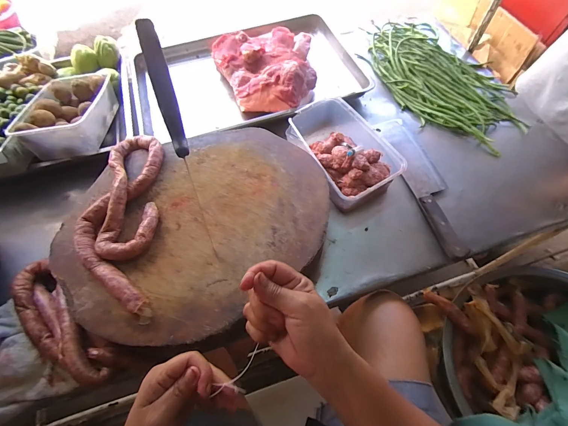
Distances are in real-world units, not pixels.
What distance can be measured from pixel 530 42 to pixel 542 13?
5.11 inches

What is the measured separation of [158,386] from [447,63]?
0.95 metres

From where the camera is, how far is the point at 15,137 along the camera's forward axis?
1.978 ft

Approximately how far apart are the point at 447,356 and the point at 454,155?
43.1 centimetres

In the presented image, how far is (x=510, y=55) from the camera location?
4.197 ft

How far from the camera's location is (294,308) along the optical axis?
285 millimetres

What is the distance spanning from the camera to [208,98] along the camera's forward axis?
2.701ft

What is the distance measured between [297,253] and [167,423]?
0.887ft

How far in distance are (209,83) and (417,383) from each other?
85.8 cm

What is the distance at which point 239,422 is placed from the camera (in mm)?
512

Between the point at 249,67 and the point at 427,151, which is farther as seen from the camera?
the point at 249,67

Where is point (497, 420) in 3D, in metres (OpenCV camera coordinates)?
(0.378, 0.367, 0.521)

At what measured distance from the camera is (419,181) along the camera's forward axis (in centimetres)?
62.6

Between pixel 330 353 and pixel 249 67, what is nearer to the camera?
pixel 330 353

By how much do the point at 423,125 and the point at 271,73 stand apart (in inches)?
15.32

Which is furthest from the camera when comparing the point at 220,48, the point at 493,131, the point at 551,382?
the point at 220,48

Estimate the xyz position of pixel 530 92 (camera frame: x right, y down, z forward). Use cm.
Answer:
(68.7, -33.7, 82.1)

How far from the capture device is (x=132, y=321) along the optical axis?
0.43 meters

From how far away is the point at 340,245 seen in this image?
59.1 centimetres

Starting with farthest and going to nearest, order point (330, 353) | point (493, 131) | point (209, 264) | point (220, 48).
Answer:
point (220, 48) > point (493, 131) > point (209, 264) > point (330, 353)

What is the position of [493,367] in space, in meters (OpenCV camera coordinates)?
(0.440, 0.324, 0.618)

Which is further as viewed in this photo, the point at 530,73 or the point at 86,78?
the point at 530,73

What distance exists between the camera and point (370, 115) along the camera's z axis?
0.75 metres
